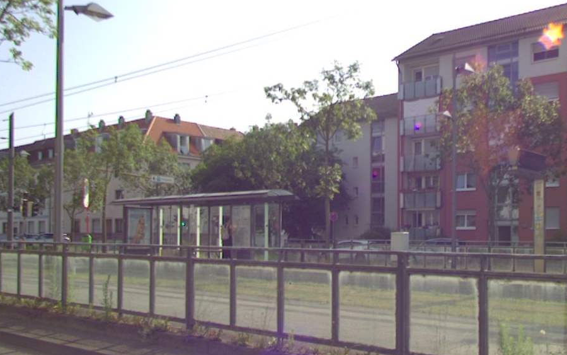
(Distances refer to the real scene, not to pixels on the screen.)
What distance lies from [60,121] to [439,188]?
3755cm

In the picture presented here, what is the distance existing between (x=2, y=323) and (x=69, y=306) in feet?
3.62

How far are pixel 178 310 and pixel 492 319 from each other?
523 cm

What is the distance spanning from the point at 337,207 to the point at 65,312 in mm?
44873

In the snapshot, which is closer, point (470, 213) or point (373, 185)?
point (470, 213)

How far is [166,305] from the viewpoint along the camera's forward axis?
386 inches

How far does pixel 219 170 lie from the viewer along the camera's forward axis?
53.9 meters

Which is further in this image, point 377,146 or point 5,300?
point 377,146

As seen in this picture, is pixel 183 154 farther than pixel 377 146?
Yes

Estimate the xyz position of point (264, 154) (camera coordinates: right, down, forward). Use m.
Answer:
(-1.13, -1.39, 39.72)

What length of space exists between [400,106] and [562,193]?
13675 millimetres

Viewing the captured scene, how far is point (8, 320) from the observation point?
939 centimetres

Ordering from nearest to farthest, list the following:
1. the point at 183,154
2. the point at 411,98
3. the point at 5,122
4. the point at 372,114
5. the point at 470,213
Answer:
the point at 372,114
the point at 5,122
the point at 470,213
the point at 411,98
the point at 183,154

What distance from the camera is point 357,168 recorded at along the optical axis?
184ft

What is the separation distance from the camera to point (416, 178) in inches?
1862

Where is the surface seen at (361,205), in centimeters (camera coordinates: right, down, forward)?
(703, 241, 5554)

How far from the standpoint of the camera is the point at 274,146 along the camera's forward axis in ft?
124

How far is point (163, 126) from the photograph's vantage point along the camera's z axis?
72.4 meters

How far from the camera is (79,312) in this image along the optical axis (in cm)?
856

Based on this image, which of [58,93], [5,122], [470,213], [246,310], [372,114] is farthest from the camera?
[470,213]

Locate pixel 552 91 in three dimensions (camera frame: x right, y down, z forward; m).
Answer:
(17.15, -5.29, 39.40)

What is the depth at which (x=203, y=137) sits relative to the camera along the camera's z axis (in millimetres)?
75667

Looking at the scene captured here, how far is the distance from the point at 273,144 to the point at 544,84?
1780 cm
